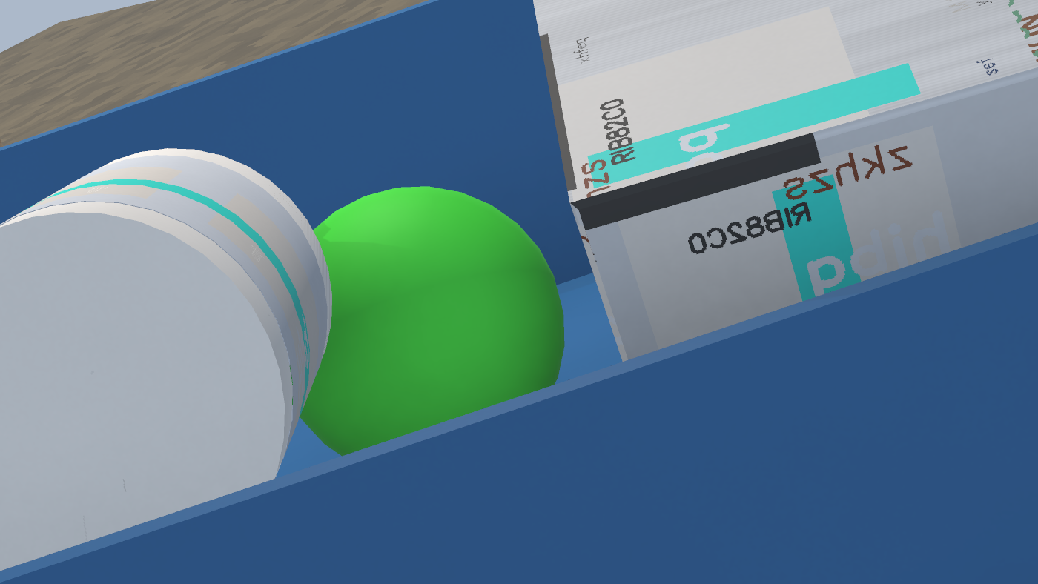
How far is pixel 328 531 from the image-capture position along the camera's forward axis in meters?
0.325

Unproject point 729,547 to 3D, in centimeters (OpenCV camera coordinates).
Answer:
(2.6, 3.1, 32.8)

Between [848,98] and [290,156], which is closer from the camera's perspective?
[848,98]

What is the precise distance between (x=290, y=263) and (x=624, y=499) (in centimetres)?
11.4

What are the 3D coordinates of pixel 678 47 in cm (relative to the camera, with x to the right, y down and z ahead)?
(2.1, -3.2, 34.9)

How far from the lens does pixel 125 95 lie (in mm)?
5457

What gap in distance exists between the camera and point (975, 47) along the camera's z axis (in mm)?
329

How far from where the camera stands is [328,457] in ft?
1.847

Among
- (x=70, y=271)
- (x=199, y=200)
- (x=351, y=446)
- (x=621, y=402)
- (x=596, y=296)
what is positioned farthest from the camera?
(x=596, y=296)

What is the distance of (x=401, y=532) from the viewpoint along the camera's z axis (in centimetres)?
32.6

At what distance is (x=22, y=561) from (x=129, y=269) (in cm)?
4.3

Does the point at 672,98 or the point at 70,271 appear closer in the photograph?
the point at 672,98

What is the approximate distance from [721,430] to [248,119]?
0.306 m

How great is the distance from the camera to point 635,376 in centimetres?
32.1

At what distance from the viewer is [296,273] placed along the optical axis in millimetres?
425

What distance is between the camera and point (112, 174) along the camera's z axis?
425mm

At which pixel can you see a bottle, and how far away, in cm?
(150, 345), 36.5 cm

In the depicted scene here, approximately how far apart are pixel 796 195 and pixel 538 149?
11.46 inches
